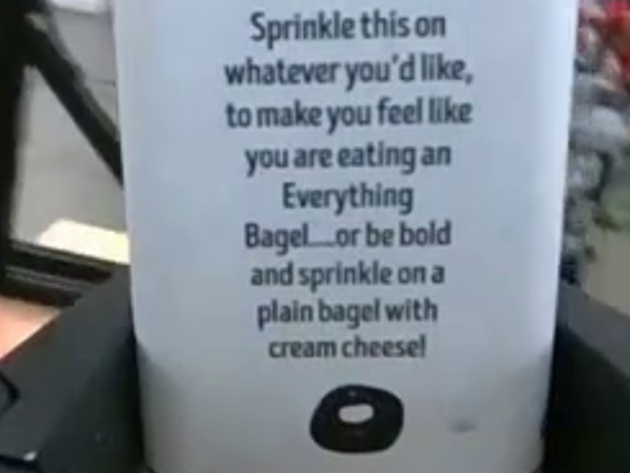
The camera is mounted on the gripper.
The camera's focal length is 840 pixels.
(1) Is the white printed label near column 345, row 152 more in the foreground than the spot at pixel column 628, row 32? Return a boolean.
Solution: true
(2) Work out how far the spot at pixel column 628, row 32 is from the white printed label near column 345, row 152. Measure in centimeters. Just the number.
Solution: 226.6
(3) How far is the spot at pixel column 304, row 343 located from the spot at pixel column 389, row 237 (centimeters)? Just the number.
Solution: 1.3
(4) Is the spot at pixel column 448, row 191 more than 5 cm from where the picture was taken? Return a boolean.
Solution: true
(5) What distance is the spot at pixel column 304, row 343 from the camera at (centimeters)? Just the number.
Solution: 8.3
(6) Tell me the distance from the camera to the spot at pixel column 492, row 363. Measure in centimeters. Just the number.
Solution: 8.4
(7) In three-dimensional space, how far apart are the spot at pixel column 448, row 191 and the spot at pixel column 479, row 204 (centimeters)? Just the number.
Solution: 0.3
